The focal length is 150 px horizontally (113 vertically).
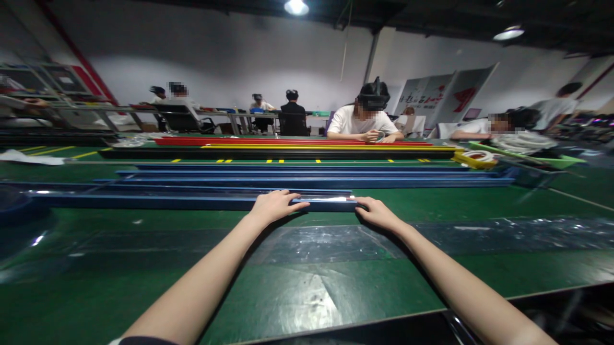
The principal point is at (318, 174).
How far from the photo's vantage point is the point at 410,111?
126.38 inches

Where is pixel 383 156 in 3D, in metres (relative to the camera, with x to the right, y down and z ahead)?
(0.347, -0.129, 0.810)

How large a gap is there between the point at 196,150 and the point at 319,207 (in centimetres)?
77.8

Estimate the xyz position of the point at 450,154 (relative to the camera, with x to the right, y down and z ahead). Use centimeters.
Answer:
(77.6, -16.0, 89.9)

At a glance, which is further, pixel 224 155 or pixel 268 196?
pixel 224 155

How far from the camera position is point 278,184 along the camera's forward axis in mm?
448

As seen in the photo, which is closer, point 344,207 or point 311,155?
point 344,207

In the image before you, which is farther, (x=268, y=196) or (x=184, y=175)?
(x=184, y=175)

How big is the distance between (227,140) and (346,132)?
857 mm

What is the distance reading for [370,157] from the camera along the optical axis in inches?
31.65

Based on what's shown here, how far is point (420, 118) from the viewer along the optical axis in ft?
11.366

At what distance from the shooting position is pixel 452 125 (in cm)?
205.8

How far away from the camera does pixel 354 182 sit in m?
0.486

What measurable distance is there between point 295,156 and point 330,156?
0.587 ft

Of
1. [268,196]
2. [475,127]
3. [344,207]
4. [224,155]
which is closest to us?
[268,196]

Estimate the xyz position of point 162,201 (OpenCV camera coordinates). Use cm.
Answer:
(-33.6, 7.7, 32.8)

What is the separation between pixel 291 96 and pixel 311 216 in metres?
3.286

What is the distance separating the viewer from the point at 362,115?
1.165m

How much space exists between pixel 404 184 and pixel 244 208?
0.497 metres

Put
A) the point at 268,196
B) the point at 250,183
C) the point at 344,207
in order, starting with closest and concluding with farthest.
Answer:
1. the point at 268,196
2. the point at 344,207
3. the point at 250,183

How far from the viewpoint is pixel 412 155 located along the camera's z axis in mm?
836

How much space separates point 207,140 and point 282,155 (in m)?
0.490

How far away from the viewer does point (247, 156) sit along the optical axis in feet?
2.432
